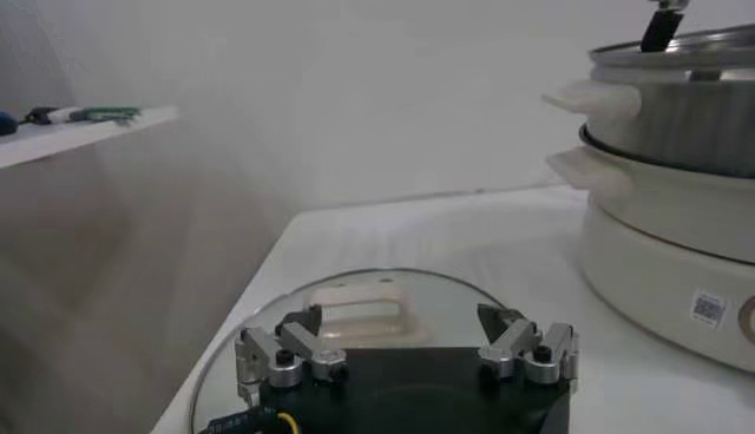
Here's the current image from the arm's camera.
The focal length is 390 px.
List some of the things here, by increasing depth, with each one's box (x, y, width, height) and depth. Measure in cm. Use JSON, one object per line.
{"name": "metal steamer pot", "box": [544, 25, 211, 153], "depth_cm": 23.9}
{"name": "white electric cooker", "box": [544, 26, 211, 345], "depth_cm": 26.3}
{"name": "glass pot lid", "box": [590, 25, 165, 43], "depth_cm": 27.8}
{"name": "white shelf", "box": [0, 106, 178, 63], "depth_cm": 33.0}
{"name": "glass pot lid", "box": [190, 269, 313, 164], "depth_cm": 33.6}

